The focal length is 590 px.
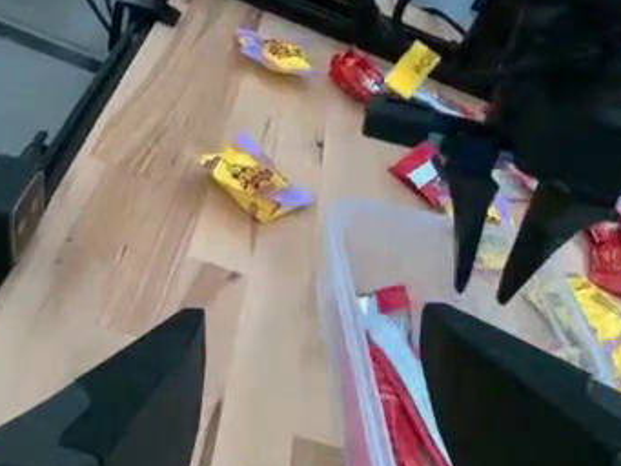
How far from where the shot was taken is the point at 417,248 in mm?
448

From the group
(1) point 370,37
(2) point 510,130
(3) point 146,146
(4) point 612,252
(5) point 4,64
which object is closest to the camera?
(2) point 510,130

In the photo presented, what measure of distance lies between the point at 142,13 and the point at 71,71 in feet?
4.319

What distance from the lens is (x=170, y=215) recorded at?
1.332 ft

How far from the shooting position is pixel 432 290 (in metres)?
0.461

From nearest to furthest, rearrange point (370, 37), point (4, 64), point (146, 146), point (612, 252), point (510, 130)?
point (510, 130), point (146, 146), point (612, 252), point (370, 37), point (4, 64)

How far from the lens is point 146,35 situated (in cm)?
54.3

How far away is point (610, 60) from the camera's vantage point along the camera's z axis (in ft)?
0.891

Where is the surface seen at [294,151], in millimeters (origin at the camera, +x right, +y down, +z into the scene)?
(-15, -70, 513)

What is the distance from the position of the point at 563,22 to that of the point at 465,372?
0.237 meters

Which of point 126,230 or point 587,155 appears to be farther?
point 126,230

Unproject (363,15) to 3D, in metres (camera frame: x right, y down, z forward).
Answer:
(0.058, -0.243, 0.666)

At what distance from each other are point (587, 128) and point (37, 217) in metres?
0.297

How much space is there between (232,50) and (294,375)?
0.356 meters

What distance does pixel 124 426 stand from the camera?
0.198 ft

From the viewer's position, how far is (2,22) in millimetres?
1743

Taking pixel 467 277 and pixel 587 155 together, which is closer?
pixel 587 155

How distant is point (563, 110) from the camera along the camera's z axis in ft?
0.876

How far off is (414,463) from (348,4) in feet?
1.713

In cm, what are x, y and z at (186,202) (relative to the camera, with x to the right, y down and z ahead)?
(-9.0, -2.2, 42.1)

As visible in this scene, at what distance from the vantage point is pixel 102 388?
0.069m

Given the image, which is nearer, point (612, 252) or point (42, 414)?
point (42, 414)

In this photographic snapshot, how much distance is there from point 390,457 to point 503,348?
0.218 metres
